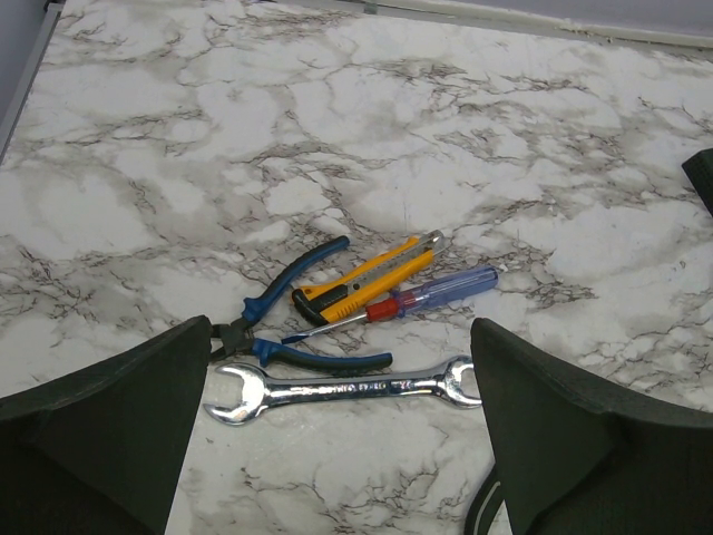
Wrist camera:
- Which is closer: pixel (253,227), pixel (37,390)? Format: JSON
- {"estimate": "pixel (37,390)"}
- What's the range from the camera to pixel (449,215), in millimetres? Format: JSON
- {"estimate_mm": 414}
- Pixel (253,227) to pixel (95,307), how far, in millimetres? Format: JSON
- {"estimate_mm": 143}
- Estimate the camera's range to pixel (205,55). (in millimetres) Format: JSON
- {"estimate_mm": 454}
- How far away from the viewer does pixel (95,307) sit, in millimetres? Format: JSON
- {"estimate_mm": 351}
- Estimate depth: pixel (349,113). (in millimetres) Format: JSON
- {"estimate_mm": 445}
